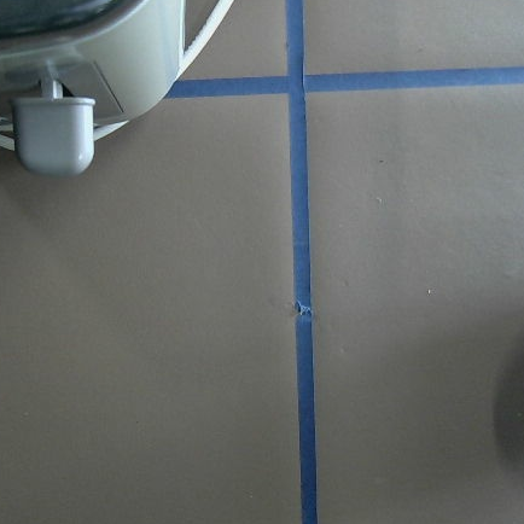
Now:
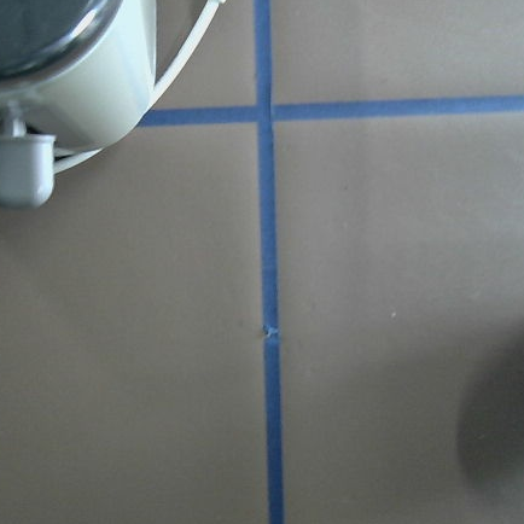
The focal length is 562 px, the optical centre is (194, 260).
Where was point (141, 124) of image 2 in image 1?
[169, 96]
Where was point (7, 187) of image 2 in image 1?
[46, 153]
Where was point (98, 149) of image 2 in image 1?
[125, 120]
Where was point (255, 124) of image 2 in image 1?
[286, 95]
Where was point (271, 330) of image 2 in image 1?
[303, 307]
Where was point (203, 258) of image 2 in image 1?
[233, 235]
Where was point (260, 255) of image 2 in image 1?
[291, 231]
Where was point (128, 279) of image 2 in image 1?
[156, 257]
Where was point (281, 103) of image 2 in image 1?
[314, 73]
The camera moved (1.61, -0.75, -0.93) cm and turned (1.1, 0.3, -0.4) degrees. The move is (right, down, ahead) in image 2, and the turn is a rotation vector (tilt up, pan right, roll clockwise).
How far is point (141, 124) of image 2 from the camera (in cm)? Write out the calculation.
Match in image 1: (169, 96)
Lens distortion: small
With the camera's turn undone = (169, 96) rotated by (-1.1, -0.3, 0.4) degrees = (167, 107)
Shift in x = 167 - 141 = 26 px
Pixels from centre = 167 - 194 = -27 px
Depth = (focal length * move right - pixels from centre * move ahead) / shift = (562 * 1.61 - (-27) * (-0.93)) / 26 = (904.82 - 25.11) / 26 = 879.71 / 26 = 33.8 cm
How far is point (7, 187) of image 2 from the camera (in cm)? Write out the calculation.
Match in image 1: (46, 153)
Lens distortion: small
With the camera's turn undone = (46, 153) rotated by (-1.1, -0.3, 0.4) degrees = (44, 163)
Shift in x = 44 - 7 = 37 px
Pixels from centre = 44 - 194 = -150 px
Depth = (focal length * move right - pixels from centre * move ahead) / shift = (562 * 1.61 - (-150) * (-0.93)) / 37 = (904.82 - 139.5) / 37 = 765.32 / 37 = 20.7 cm
